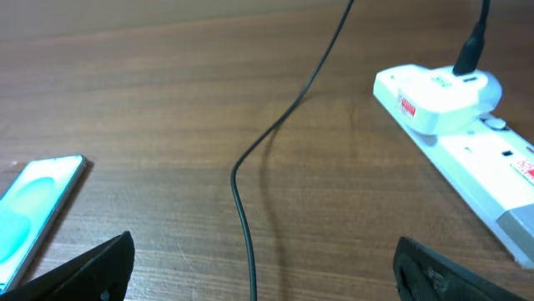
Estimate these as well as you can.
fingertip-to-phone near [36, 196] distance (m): 0.27
